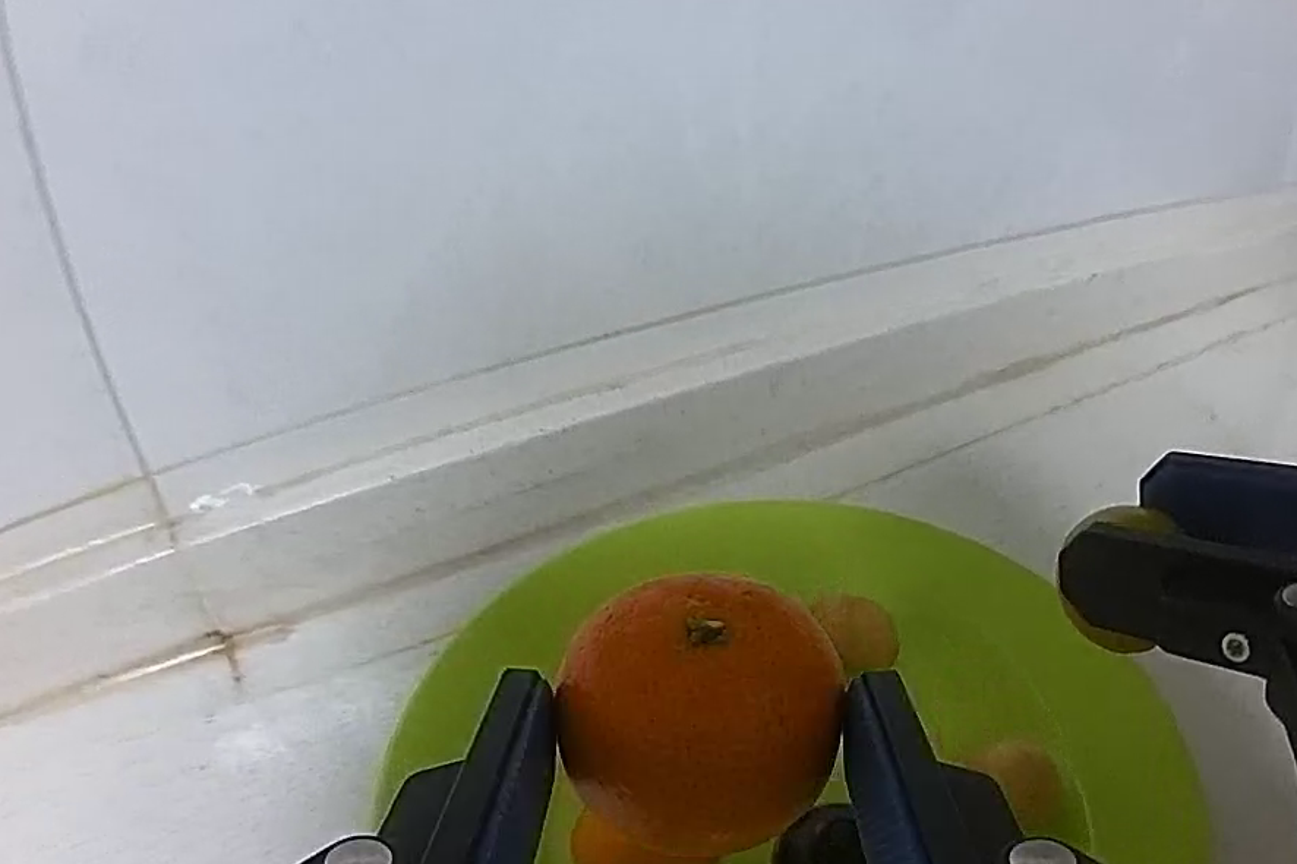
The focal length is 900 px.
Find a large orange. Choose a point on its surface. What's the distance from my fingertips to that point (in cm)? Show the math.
Where the fingertips would meet: at (696, 697), depth ~ 13.1 cm
Large orange: at (696, 702), depth ~ 10.8 cm
Forward = object depth - fingertip depth = 10.8 - 13.1 = -2.3 cm
Right of the fingertips ~ 0.0 cm
Down from the fingertips ~ -0.5 cm
Total distance = sqrt(forward**2 + right**2 + down**2) = sqrt((-2.3)**2 + 0.0**2 + (-0.5)**2) = 2.4 cm
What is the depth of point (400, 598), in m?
0.29
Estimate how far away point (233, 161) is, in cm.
20.1
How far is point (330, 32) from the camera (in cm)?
19.5
